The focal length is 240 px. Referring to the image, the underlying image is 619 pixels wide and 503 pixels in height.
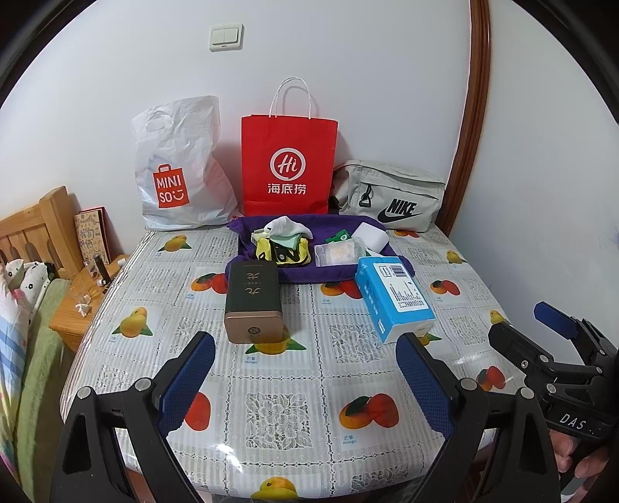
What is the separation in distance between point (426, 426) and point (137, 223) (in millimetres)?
955

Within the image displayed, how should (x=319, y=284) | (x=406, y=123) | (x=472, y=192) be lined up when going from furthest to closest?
1. (x=472, y=192)
2. (x=406, y=123)
3. (x=319, y=284)

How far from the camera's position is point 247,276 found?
0.356 m

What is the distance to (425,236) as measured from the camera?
66.4cm

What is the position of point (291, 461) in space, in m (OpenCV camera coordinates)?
(-0.017, 0.222, 0.208)

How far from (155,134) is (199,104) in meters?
0.113

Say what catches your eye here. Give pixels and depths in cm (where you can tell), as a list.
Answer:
- dark tin (253,300): 32.2 cm
- bedside table (87,298)

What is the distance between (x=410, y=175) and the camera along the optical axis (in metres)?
0.602

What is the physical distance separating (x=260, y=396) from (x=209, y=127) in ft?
1.667

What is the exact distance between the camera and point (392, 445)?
227mm

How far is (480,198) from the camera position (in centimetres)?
63.0

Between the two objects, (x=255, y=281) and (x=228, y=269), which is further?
(x=228, y=269)

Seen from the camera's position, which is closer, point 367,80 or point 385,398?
point 385,398

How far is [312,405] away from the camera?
10.68 inches

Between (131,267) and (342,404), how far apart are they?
495 mm

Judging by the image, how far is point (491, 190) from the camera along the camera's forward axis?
22.53 inches

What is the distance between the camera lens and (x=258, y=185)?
0.565 m

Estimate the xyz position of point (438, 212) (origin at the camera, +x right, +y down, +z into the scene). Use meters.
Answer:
(0.525, -0.221, 0.813)
